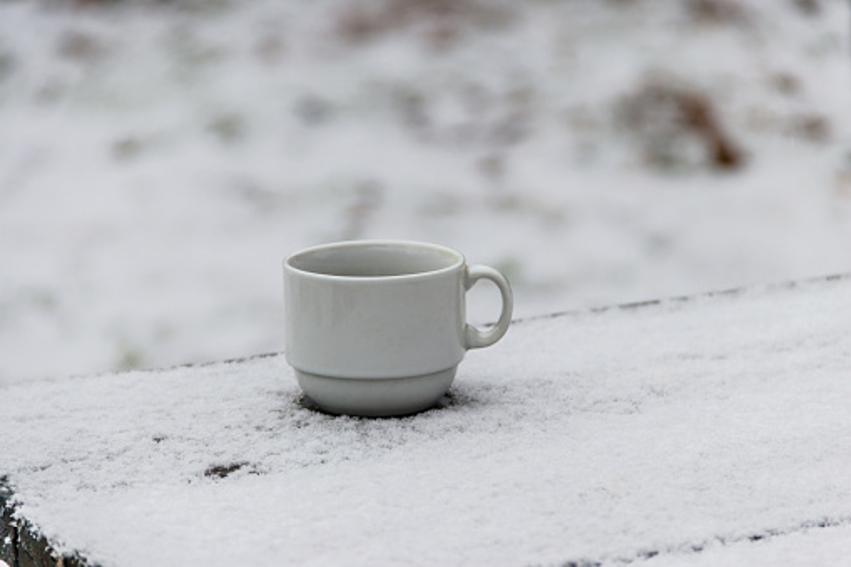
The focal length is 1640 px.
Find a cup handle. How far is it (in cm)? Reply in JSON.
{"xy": [505, 306], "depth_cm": 75.7}
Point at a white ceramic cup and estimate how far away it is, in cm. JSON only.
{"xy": [382, 323], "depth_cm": 71.9}
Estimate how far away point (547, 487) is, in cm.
66.1
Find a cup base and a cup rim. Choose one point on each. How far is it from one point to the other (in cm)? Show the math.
Cup base: pixel (377, 393), depth ≈ 72.6 cm
Cup rim: pixel (375, 243), depth ≈ 77.5 cm
Gap in the image plane ≈ 6.8 cm
Depth gap = 77.5 − 72.6 = 4.9 cm
Distance = √(gap in the image plane² + depth gap²) = √(6.8² + 4.9²) = 8.4 cm
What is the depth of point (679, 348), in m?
0.829
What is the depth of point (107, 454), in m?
0.703
